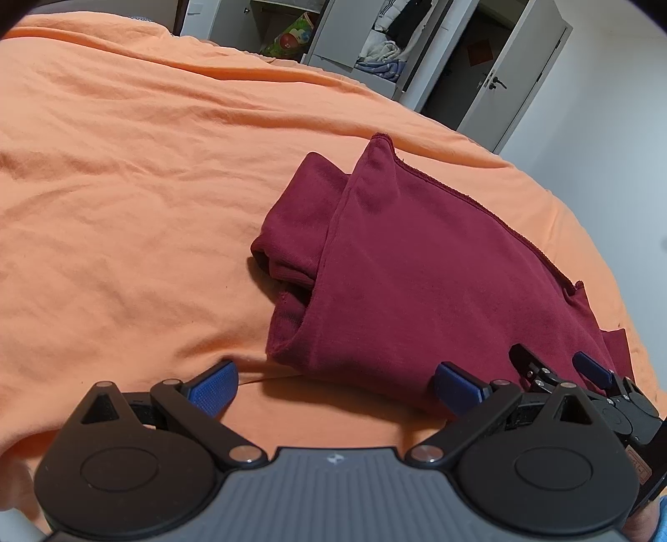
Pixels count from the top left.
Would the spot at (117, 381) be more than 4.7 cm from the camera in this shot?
yep
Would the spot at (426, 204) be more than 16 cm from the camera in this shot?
yep
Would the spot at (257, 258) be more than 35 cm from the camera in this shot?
nope
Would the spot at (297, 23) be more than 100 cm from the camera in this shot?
yep
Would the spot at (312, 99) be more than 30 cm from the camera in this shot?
yep
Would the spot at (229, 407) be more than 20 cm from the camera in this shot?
nope
